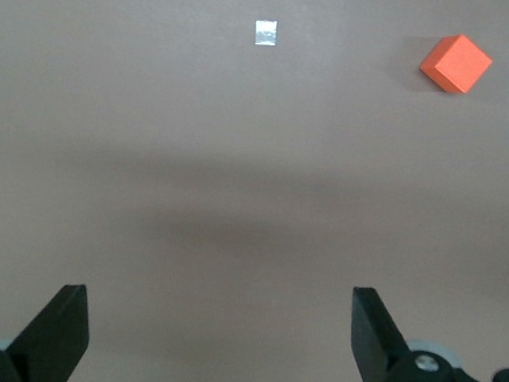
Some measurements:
Question: Before I pick it up, is the orange-red cube wider than 5 inches?
A) No
B) Yes
Answer: A) No

Question: From the camera, how far is the small white scrap seen at (264, 28)?
A) 8.4 inches
B) 35.0 inches
C) 13.5 inches
D) 21.7 inches
Answer: D) 21.7 inches

Question: I want to know how far the orange-red cube is from the camera.
A) 4.3 inches
B) 20.1 inches
C) 9.3 inches
Answer: B) 20.1 inches

